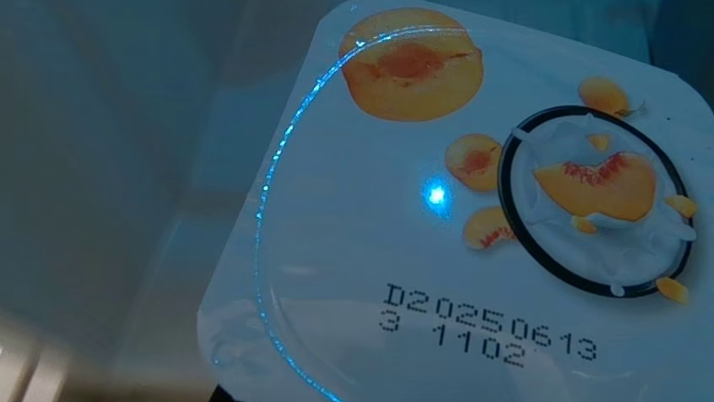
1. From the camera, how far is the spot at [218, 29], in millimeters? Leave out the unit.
250
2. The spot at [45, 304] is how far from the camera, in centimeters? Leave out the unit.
17.2
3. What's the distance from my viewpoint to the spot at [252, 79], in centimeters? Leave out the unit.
25.6
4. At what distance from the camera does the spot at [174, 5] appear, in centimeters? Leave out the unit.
22.0
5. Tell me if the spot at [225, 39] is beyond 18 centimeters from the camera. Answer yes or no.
yes
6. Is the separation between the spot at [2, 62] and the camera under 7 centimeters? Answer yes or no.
no
